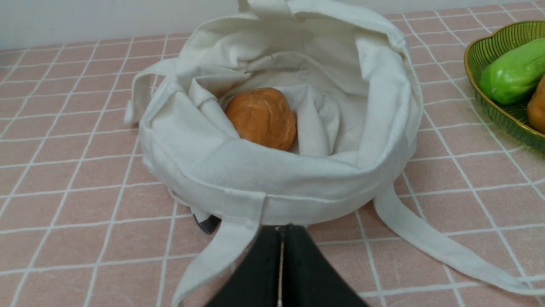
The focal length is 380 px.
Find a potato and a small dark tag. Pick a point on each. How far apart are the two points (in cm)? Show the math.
Potato: pixel (262, 117), depth ≈ 29.4 cm
Small dark tag: pixel (207, 222), depth ≈ 28.5 cm
Gap in the image plane ≈ 8.9 cm
Depth gap = 29.4 − 28.5 = 0.9 cm
Straight-line distance = √(gap in the image plane² + depth gap²) = √(8.9² + 0.9²) = 8.9 cm
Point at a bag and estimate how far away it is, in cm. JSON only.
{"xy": [221, 170], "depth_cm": 21.7}
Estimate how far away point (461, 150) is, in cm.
34.5
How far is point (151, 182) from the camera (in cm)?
33.4
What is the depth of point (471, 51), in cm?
40.2
